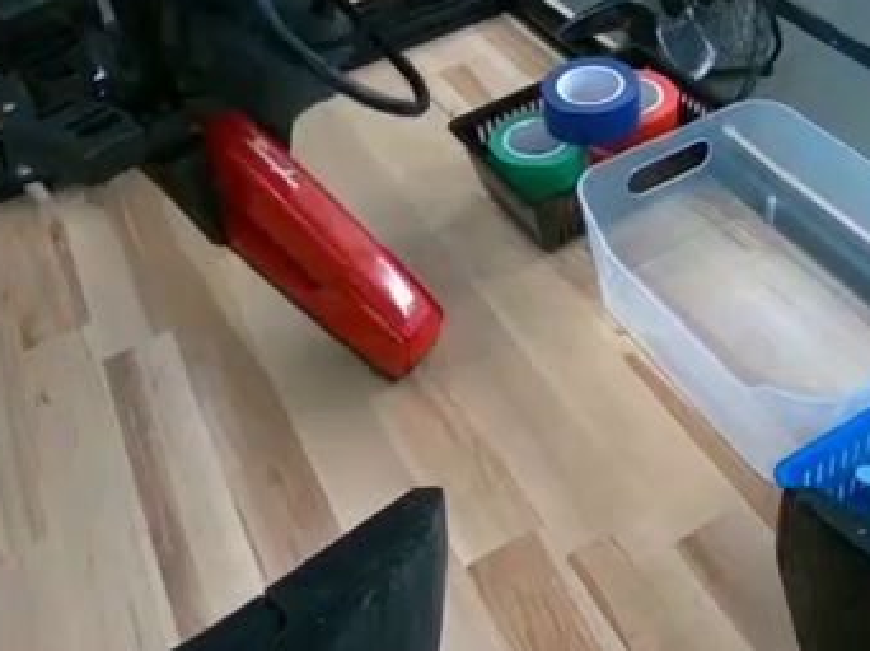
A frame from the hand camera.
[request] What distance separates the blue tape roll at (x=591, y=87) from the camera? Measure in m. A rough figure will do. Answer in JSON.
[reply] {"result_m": 0.52}
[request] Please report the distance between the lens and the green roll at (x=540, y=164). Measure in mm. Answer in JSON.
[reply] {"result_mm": 509}
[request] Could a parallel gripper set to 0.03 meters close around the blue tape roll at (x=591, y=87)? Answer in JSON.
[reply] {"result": false}
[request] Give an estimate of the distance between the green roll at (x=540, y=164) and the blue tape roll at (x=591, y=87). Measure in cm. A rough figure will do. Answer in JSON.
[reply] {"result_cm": 6}
